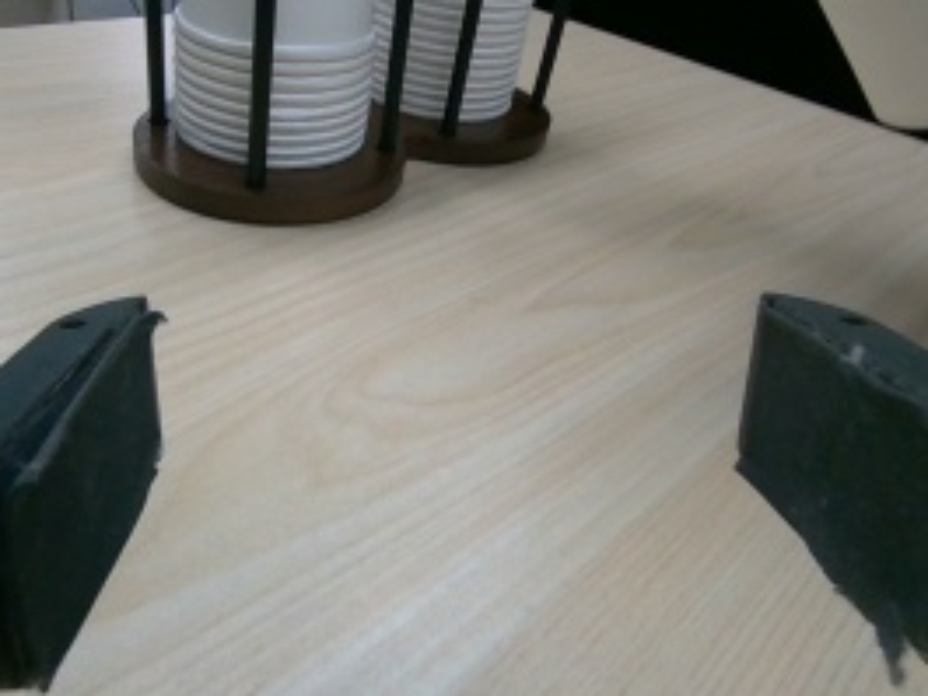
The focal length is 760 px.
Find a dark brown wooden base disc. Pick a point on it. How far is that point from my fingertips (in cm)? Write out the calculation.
Where the fingertips would meet: pixel (457, 330), depth ≈ 11.4 cm
Dark brown wooden base disc: pixel (306, 197), depth ≈ 26.6 cm
Ahead = object depth - fingertip depth = 26.6 - 11.4 = 15.2 cm
Right of the fingertips ≈ -4.0 cm
Down from the fingertips ≈ -3.6 cm
Total distance = √(ahead² + right² + down²) = √(15.2² + (-4.0)² + (-3.6)²) = 16.1 cm
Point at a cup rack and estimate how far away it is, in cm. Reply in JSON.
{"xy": [225, 190], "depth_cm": 26.0}
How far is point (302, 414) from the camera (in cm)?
19.1
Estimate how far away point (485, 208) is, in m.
0.30
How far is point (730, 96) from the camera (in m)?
0.49
